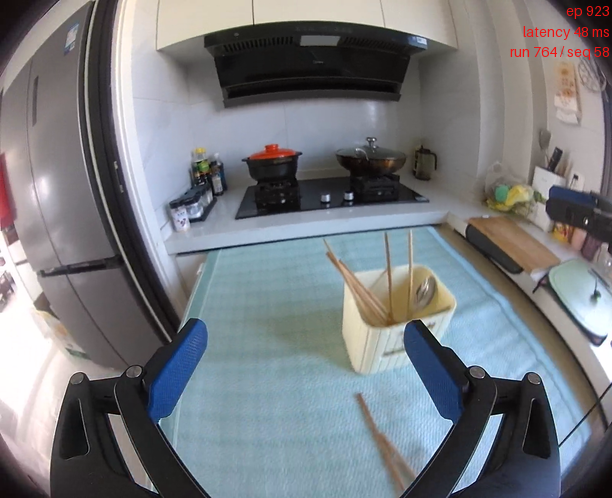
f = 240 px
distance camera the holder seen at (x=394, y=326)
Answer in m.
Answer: 0.283 m.
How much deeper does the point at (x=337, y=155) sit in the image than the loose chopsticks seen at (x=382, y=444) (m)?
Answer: 0.683 m.
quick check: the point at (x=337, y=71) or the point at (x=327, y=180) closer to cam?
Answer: The point at (x=337, y=71).
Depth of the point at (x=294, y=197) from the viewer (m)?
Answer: 0.920 m.
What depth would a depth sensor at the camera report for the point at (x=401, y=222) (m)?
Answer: 0.754 m.
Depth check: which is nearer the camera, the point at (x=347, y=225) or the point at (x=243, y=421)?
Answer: The point at (x=243, y=421).
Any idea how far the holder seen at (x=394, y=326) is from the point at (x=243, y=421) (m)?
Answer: 0.265 m.
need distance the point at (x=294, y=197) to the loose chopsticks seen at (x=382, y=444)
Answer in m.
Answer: 0.854 m.
